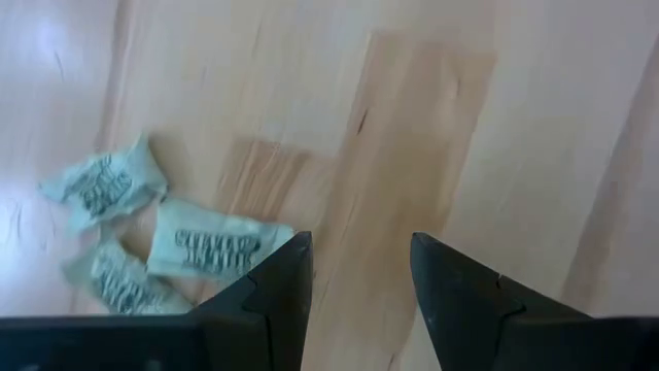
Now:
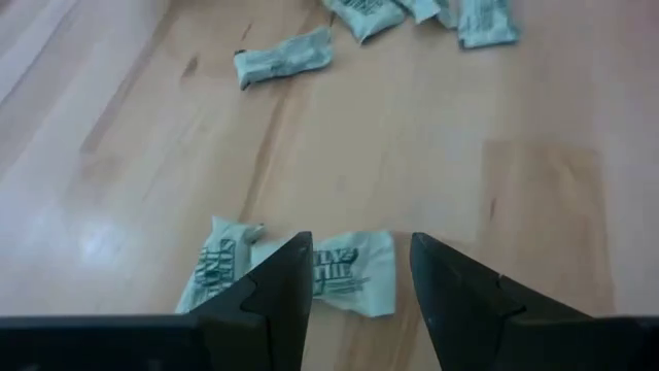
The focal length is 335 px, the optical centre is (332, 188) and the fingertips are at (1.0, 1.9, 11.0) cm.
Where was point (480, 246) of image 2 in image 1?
[340, 162]
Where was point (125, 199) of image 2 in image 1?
out of view
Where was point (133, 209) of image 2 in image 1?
out of view
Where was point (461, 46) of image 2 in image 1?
out of view
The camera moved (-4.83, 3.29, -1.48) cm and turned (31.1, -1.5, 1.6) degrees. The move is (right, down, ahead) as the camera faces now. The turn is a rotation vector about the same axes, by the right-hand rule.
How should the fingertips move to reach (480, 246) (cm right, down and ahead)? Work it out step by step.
In image 1: (340, 162)
Lens distortion: small
With the camera's turn undone = (340, 162) rotated by (-31.1, 1.5, -1.6) degrees = (352, 356)
Parallax in x = 352 - 480 = -128 px
Pixels from centre = 352 - 332 = 20 px
Depth = (focal length * move right - pixels from centre * move ahead) / parallax = (335 * (-4.83) - 20 * (-1.48)) / (-128) = (-1618.05 - (-29.6)) / (-128) = -1588.45 / (-128) = 12.4 cm
Right of the camera = (x - centre x) * depth / focal length = (480 - 332) * 12.4 / 335 = 5.5 cm
Down from the camera = (y - centre y) * depth / focal length = (246 - 188) * 12.4 / 335 = 2.1 cm
Offset = (right, down, depth) - fingertips = (5.5, 2.1, 12.4) - (1.0, 1.9, 11.0) = (4.5, 0.2, 1.4) cm
Between the fingers? maybe
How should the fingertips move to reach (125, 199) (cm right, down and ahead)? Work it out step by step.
In image 1: out of view, so can't triangulate
Depth: about 16.7 cm
Right of the camera: about -10.5 cm
Down from the camera: about 0.6 cm
Offset = (right, down, depth) - fingertips = (-10.5, 0.6, 16.7) - (1.0, 1.9, 11.0) = (-11.5, -1.3, 5.7) cm
Between the fingers? no
